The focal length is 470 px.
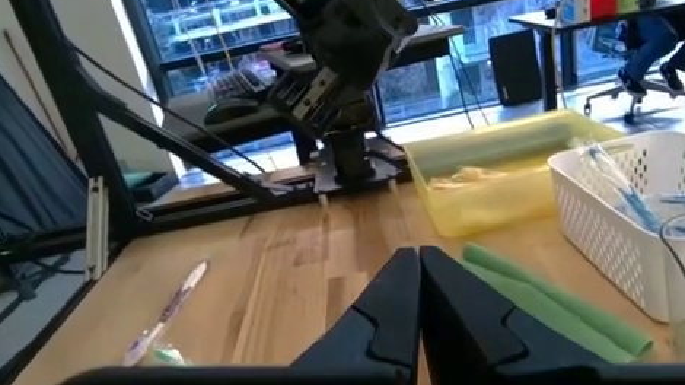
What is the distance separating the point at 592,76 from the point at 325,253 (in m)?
3.601

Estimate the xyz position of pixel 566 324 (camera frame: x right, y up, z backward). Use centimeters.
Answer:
(17.7, -10.4, -36.1)

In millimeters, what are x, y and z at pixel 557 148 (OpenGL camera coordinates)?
(322, 66, -681)

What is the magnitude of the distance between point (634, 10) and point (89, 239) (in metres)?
2.327

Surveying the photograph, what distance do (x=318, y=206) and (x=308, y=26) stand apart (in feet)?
1.167

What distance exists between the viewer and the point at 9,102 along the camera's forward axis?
285.6 centimetres

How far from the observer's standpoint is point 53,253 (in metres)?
0.763

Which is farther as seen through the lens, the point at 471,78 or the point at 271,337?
the point at 471,78

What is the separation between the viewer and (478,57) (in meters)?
3.505

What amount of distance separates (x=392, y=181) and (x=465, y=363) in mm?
641

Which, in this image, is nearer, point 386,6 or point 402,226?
point 386,6

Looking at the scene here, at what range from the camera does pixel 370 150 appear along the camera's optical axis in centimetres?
75.4

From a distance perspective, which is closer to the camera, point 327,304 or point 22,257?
point 327,304

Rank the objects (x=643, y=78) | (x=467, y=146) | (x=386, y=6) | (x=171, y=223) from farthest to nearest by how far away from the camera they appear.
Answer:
(x=643, y=78), (x=171, y=223), (x=467, y=146), (x=386, y=6)

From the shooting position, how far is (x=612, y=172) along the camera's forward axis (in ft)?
1.464

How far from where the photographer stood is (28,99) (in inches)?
123.17

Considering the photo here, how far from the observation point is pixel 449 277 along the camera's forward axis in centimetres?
8.5

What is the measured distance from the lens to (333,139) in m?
0.704

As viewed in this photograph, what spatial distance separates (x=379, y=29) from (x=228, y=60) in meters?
3.416

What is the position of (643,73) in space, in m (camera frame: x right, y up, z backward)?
(1.995, 0.787, -2.949)

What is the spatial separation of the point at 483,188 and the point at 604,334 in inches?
8.61

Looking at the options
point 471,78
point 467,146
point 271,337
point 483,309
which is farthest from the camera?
point 471,78

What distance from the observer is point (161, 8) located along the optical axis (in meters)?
3.407
